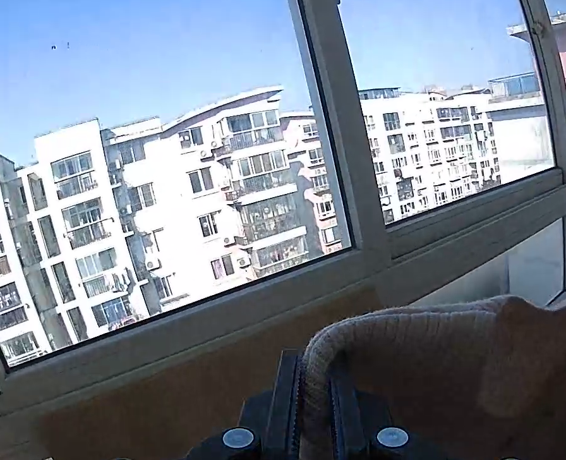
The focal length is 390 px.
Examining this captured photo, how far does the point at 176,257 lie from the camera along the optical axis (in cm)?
58.5

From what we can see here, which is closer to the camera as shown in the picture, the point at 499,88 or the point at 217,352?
the point at 217,352

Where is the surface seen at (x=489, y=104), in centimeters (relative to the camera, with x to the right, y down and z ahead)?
(53.8, -34.4, 88.7)

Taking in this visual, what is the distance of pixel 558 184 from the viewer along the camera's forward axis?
40.45 inches

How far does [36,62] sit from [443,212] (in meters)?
0.821

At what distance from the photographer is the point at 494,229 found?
83.0 centimetres

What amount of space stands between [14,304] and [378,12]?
2.826ft

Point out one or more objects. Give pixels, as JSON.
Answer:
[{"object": "window", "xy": [335, 133]}, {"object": "cream knit garment", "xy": [448, 354]}]

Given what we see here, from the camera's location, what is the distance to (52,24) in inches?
18.43

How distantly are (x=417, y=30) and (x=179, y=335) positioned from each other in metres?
0.794

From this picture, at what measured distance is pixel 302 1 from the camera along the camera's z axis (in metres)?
0.590

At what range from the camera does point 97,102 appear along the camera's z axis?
20.32 inches

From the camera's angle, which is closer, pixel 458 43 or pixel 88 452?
pixel 88 452

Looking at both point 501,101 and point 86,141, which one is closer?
point 86,141

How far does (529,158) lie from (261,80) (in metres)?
0.857

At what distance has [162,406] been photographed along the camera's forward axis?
46.8 centimetres

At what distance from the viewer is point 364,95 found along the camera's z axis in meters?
0.714

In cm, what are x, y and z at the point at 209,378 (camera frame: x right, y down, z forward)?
(-10.5, 20.4, 50.3)
